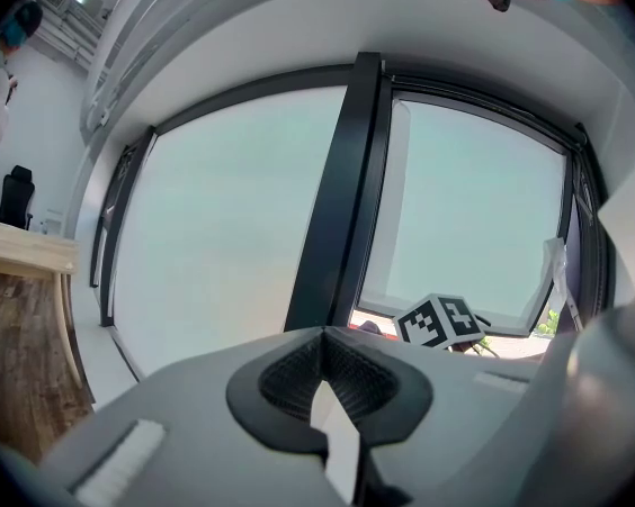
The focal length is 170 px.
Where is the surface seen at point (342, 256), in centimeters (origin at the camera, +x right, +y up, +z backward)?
(4.4, -0.6, -29.5)

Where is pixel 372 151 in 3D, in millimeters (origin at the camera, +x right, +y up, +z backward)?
(119, 225, -326)

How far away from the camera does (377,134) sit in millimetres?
326

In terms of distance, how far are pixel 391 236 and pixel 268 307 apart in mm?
472

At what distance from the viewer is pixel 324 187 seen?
1.030 ft

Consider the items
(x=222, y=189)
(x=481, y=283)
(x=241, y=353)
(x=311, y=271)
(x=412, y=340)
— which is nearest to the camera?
(x=241, y=353)

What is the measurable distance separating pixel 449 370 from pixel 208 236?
77.2 cm

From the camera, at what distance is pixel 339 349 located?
0.290 feet

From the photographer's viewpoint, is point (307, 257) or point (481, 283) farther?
point (481, 283)

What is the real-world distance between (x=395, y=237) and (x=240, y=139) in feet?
2.361

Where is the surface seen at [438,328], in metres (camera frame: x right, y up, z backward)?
(0.122, -0.079, -0.143)

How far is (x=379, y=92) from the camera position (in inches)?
13.24

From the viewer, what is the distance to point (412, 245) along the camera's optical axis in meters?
0.522

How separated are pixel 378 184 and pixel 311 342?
0.320 m

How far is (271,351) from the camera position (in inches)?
3.06

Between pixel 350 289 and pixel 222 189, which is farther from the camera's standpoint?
pixel 222 189

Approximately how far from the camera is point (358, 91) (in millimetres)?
320

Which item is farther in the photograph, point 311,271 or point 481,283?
point 481,283

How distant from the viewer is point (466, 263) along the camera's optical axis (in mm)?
467

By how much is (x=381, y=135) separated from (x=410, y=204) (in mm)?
258

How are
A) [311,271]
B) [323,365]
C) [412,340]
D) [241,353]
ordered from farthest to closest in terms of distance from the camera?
1. [311,271]
2. [412,340]
3. [323,365]
4. [241,353]

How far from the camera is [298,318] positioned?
11.81 inches

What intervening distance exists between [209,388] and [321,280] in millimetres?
255
